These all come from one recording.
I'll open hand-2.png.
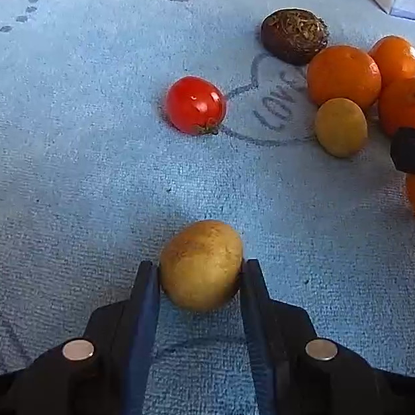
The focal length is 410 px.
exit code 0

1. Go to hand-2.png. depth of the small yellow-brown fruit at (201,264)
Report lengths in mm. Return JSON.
{"result_mm": 111}
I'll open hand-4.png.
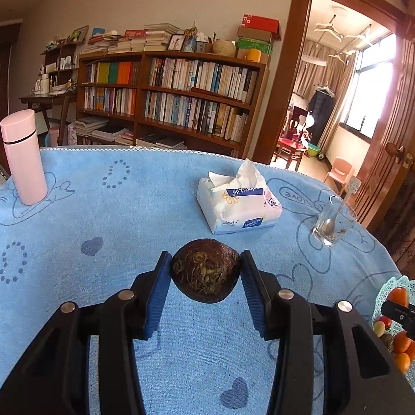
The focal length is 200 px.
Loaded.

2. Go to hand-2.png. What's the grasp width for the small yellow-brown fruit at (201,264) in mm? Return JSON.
{"result_mm": 24}
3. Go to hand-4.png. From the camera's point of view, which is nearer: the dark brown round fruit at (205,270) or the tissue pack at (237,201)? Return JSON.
{"result": "dark brown round fruit"}
